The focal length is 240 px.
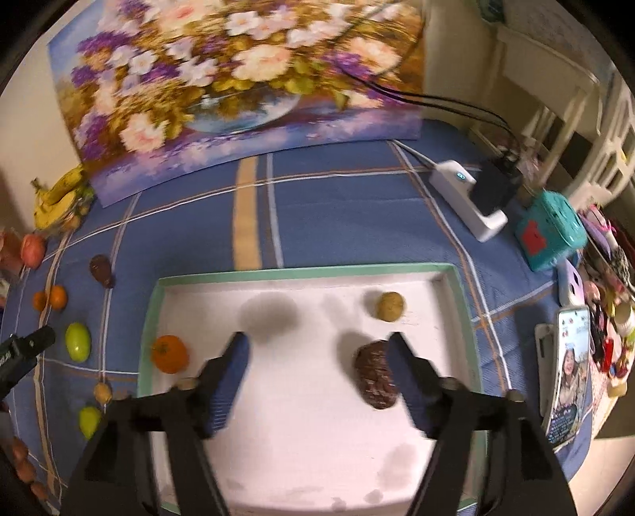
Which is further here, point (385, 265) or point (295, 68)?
point (295, 68)

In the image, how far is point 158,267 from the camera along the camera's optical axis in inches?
9.67

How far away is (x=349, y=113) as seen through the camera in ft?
0.99

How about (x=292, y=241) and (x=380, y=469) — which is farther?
(x=292, y=241)

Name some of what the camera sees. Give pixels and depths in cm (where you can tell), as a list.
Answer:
- white tray (301, 272): 21.1 cm
- dark brown fruit (375, 375): 16.4 cm
- tan fruit (391, 305): 19.6 cm
- teal box (549, 230)
- power strip (468, 202): 24.6 cm
- phone (567, 369)

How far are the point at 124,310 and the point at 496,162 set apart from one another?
452 millimetres

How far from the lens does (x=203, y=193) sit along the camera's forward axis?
298 mm

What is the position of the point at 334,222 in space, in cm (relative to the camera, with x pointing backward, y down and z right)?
(-26.1, -5.4, 2.0)

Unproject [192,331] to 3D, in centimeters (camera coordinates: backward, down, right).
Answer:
(-21.1, 5.7, -12.0)

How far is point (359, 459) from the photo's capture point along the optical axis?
15.6cm

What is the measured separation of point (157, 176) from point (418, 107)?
0.43 metres

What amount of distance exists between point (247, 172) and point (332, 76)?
7.32 inches

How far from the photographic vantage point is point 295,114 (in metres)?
0.29

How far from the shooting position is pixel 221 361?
0.08 metres

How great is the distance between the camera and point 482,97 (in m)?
0.32

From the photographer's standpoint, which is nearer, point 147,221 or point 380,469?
point 380,469

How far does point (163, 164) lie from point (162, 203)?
7.0cm

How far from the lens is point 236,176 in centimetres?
30.9
